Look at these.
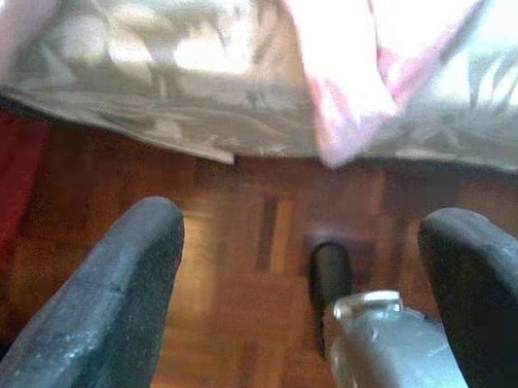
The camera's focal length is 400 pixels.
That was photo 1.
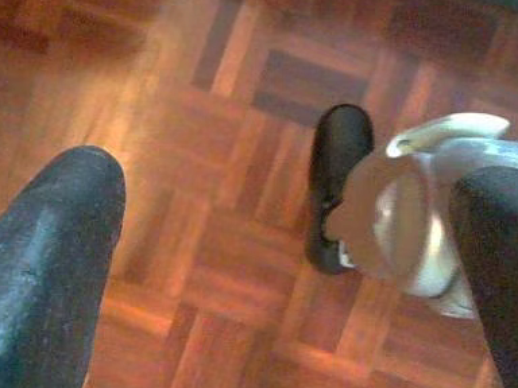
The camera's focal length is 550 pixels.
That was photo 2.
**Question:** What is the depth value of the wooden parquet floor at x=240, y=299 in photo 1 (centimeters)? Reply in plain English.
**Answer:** Approximately 68.0 cm.

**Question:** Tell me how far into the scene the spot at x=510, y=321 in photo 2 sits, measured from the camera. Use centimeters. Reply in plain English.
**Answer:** 8.4 cm.

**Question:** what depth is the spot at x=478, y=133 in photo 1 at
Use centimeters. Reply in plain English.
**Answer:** Close to 29.8 cm.

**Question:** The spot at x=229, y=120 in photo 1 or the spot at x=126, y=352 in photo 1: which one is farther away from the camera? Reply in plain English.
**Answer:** That's the spot at x=229, y=120 in photo 1.

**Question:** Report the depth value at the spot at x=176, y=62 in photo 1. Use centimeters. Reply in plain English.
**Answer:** Its depth is about 27.5 cm.

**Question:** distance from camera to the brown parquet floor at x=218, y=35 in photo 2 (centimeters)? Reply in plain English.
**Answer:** Approximately 65.9 cm.

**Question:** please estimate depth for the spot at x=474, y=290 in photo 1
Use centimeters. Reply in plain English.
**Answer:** Close to 7.6 cm.

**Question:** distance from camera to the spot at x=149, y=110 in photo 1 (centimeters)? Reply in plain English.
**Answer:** Somewhere near 32.5 cm.

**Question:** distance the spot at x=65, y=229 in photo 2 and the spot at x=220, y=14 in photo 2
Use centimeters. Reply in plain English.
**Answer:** Best guess: 62.8 cm.

